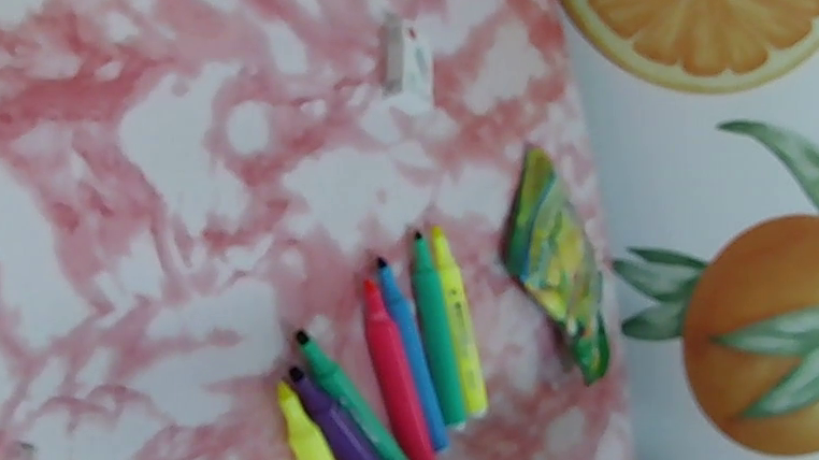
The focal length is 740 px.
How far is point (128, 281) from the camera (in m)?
0.278
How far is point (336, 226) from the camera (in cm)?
38.1
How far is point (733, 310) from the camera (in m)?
0.677
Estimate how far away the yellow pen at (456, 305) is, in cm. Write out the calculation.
Physical size: about 11.8 cm
Edges: (441, 229), (479, 415)
Size in the image = sqrt((479 - 441)^2 + (415 - 229)^2) = 190 px
Depth = focal length * physical size / size in the image = 740 * 11.8 / 190 = 46.0 cm
